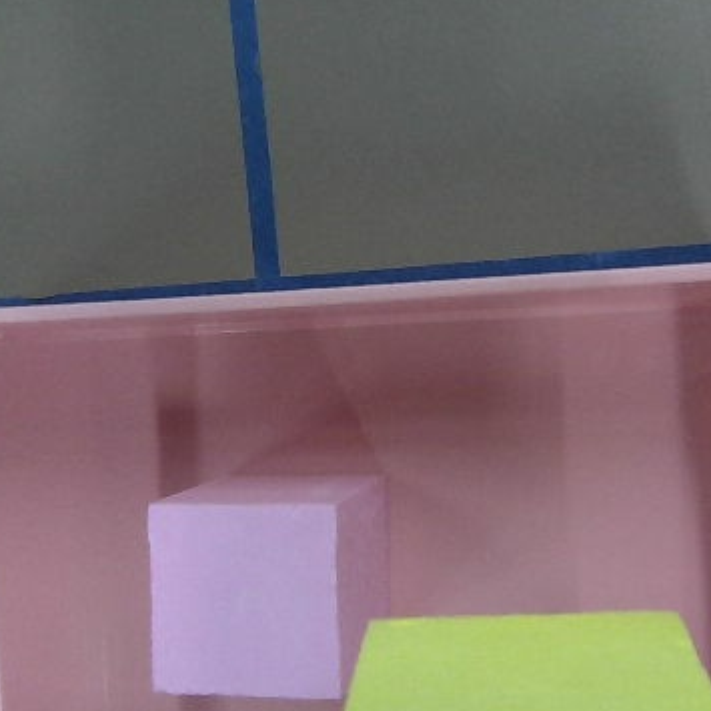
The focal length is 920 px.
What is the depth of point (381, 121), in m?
0.344
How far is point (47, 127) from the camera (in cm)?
36.5
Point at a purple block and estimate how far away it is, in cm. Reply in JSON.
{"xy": [269, 565], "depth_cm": 28.7}
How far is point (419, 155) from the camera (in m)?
0.342
